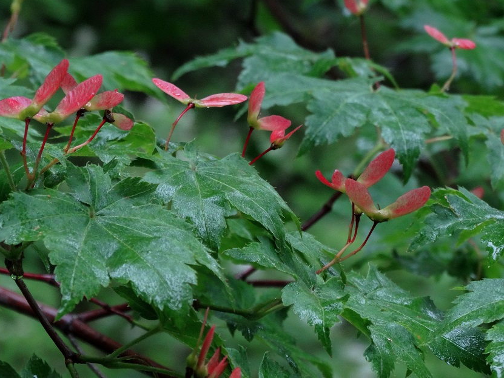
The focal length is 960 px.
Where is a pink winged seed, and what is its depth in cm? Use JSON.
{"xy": [76, 98], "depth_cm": 25.0}
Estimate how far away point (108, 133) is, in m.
0.283
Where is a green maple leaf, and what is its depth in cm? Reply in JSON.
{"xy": [106, 240], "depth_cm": 24.6}
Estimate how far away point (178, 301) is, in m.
0.235
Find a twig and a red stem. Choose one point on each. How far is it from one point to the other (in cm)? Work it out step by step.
Twig: pixel (42, 317), depth ≈ 26.4 cm
Red stem: pixel (25, 275), depth ≈ 28.1 cm
Offset across the image ≈ 1.2 cm
Depth offset = 28.1 - 26.4 = 1.7 cm
Straight-line distance = √(offset across the image² + depth offset²) = √(1.2² + 1.7²) = 2.1 cm
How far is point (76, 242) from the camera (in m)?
0.242
